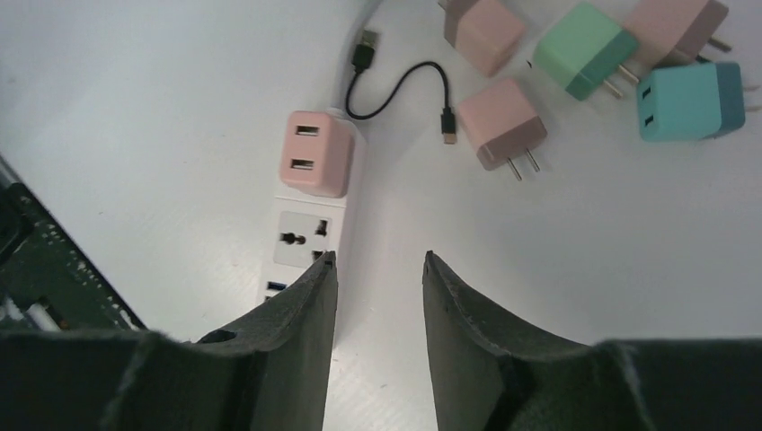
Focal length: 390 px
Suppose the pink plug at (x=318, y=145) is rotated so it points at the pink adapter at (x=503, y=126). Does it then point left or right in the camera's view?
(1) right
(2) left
(1) right
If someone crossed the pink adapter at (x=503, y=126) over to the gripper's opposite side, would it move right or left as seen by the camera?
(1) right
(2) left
(2) left
